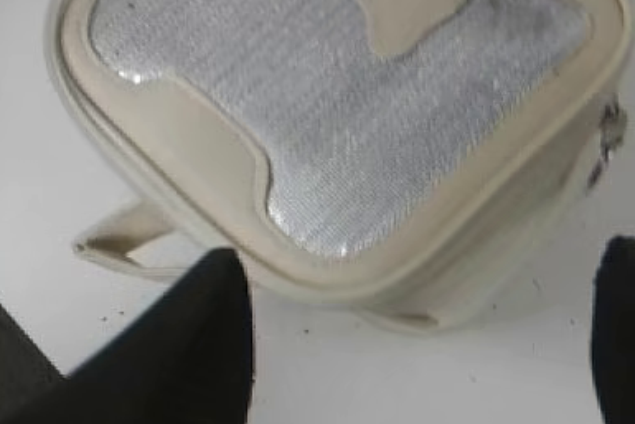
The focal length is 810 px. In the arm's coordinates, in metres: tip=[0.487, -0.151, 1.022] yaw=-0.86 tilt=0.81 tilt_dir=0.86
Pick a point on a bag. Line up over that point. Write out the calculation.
Bag: at (345, 68)
Going straight down, the gripper lands at: (499, 403)
Error right in the picture ≈ -0.035 m
Error up in the picture ≈ 0.090 m
Picture right, in the arm's axes = (cos(yaw), sin(yaw)) = (cos(-0.86), sin(-0.86)) = (0.652, -0.758)
Picture up, in the arm's axes = (-sin(yaw), cos(yaw)) = (0.758, 0.652)
Move = error right · picture right + error up · picture up = -0.035 · (0.652, -0.758) + 0.090 · (0.758, 0.652) = (0.045, 0.085) m
Target = tip + move = (0.487, -0.151) + (0.045, 0.085) = (0.532, -0.066) m
Length of the move = √(0.045² + 0.085²) = 0.096 m
Lined up before moving (within 0.02 m)? 0.096 ≥ 0.02, so no
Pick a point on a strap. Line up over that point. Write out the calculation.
Strap: at (114, 238)
Going straight down, the gripper lands at: (499, 403)
Error right in the picture ≈ -0.182 m
Error up in the picture ≈ 0.081 m
Picture right, in the arm's axes = (cos(yaw), sin(yaw)) = (cos(-0.86), sin(-0.86)) = (0.652, -0.758)
Picture up, in the arm's axes = (-sin(yaw), cos(yaw)) = (0.758, 0.652)
Move = error right · picture right + error up · picture up = -0.182 · (0.652, -0.758) + 0.081 · (0.758, 0.652) = (-0.057, 0.191) m
Target = tip + move = (0.487, -0.151) + (-0.057, 0.191) = (0.430, 0.040) m
Length of the move = √((-0.057)² + 0.191²) = 0.199 m
Lined up before moving (within 0.02 m)? 0.199 ≥ 0.02, so no
